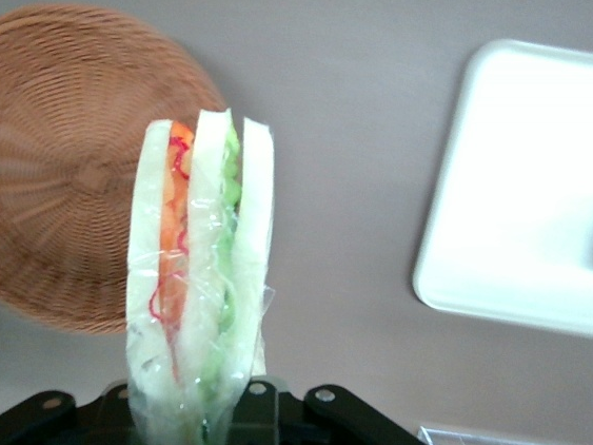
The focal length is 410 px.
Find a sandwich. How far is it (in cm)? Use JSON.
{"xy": [201, 278], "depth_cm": 11.3}
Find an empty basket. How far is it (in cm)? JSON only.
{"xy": [47, 163], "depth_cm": 40.2}
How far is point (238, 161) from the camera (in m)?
0.14
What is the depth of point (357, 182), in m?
0.41
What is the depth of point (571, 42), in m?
0.37
